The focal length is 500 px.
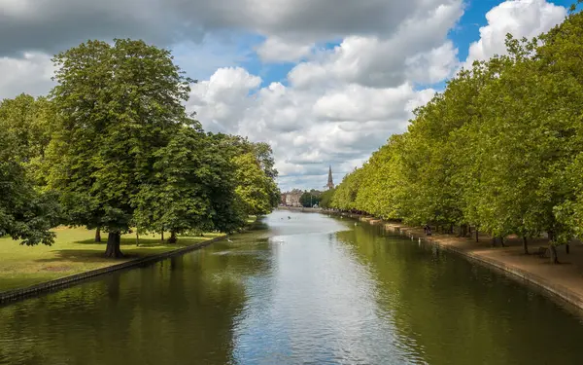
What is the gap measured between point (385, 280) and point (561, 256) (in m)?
16.2

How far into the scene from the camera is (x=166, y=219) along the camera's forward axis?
39469mm

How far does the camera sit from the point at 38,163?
51.2 meters

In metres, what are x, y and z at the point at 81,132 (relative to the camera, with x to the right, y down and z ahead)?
(-17.83, -4.20, 42.41)

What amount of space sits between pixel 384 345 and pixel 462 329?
4.57 metres

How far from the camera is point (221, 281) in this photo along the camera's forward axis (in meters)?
35.8

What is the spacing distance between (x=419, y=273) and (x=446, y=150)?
22.5 meters

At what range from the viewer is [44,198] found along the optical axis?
1186 inches

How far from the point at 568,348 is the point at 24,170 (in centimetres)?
2902

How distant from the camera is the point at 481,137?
143ft

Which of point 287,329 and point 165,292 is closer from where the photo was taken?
point 287,329

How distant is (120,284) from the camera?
3438 centimetres

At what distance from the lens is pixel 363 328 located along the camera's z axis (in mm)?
23016

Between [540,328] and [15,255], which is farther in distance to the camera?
[15,255]

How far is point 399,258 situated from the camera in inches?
1957

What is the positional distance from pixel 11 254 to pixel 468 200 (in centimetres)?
4109

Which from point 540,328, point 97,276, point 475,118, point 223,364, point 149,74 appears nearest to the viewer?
point 223,364

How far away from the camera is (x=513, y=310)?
26359 millimetres

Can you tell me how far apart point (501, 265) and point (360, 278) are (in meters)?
12.2

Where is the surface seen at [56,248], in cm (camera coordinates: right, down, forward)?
(-2279, 642, 4859)

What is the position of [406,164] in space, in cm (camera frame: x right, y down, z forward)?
(1717, -261, 7462)

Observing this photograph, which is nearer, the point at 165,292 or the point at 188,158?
the point at 165,292

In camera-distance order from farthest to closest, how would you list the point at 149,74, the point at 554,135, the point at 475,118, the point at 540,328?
the point at 475,118 > the point at 149,74 > the point at 554,135 > the point at 540,328
